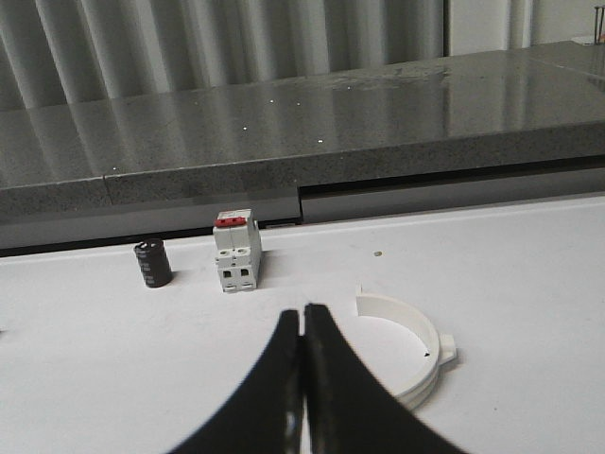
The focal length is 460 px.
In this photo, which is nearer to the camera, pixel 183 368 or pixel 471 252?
pixel 183 368

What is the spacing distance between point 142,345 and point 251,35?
0.818 meters

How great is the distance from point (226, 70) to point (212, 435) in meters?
1.094

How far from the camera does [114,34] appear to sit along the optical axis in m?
1.064

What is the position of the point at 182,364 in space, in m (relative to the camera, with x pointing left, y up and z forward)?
(0.098, -0.125, 0.394)

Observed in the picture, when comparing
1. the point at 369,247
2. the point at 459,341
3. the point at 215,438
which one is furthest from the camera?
the point at 369,247

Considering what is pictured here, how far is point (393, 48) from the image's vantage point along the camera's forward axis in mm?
1060

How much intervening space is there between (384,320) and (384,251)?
0.119 meters

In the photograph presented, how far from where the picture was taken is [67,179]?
57.1 cm

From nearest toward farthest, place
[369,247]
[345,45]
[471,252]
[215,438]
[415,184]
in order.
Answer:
[215,438]
[471,252]
[369,247]
[415,184]
[345,45]

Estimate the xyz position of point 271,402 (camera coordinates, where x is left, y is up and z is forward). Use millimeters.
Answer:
(4, -29, 74)

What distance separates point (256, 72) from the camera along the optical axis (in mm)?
1092

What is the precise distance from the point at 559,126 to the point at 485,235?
0.148m

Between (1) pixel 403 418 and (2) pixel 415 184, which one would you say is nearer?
(1) pixel 403 418

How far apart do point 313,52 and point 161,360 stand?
0.842 m

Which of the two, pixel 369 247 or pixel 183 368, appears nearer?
pixel 183 368

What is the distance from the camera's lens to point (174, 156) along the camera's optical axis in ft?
1.990

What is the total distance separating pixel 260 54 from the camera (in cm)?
105.8

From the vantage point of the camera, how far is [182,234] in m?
0.614

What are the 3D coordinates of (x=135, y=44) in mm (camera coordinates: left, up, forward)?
(377, 393, 1080)

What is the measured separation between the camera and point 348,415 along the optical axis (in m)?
0.069

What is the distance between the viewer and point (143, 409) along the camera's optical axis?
35.5 centimetres

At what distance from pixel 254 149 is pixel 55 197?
24.9 cm
